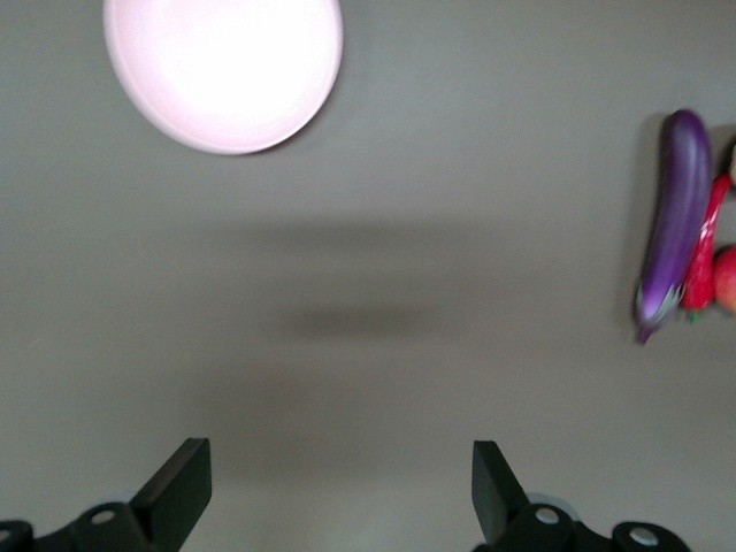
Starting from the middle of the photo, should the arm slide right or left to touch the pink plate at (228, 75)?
left
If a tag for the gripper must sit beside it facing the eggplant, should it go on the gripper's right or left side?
right
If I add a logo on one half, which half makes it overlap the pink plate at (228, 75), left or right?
left
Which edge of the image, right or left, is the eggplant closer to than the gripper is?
right
